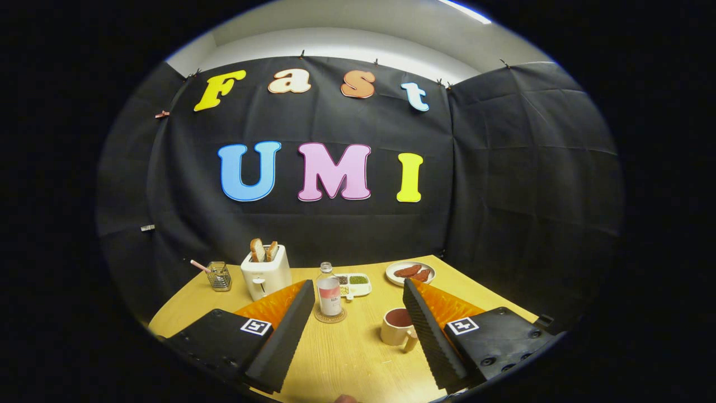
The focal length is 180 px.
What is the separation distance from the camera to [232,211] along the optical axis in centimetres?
71.2

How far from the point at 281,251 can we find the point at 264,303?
53.7 centimetres

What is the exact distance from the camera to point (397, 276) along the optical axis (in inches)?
26.43

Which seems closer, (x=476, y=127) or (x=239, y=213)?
(x=239, y=213)

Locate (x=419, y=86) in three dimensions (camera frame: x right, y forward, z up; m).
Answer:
(0.414, 1.013, 1.035)

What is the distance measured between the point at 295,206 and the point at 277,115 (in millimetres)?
558

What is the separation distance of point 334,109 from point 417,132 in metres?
0.531

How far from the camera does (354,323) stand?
40.5 cm

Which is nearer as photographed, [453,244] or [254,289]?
[254,289]

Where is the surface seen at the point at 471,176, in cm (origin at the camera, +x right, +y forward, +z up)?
(71.8, 104.4, 24.5)

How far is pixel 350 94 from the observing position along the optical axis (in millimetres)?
874

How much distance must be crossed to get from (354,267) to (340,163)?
57.0 cm

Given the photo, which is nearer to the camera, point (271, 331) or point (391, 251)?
point (271, 331)

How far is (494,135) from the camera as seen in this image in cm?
83.6

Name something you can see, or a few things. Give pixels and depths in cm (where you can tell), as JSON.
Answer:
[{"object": "light wooden table", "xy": [346, 364]}, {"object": "small clear plastic bottle", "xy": [328, 291]}, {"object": "white toaster", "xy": [265, 272], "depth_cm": 42.6}, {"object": "white plate", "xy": [410, 272], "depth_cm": 68.9}, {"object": "round brown coaster", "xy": [330, 319], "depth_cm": 41.3}, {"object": "white sectioned tray", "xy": [353, 284], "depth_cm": 61.5}]

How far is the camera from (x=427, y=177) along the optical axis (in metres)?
1.060

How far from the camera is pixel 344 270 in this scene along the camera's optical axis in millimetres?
759

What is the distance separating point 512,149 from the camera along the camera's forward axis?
74.6cm
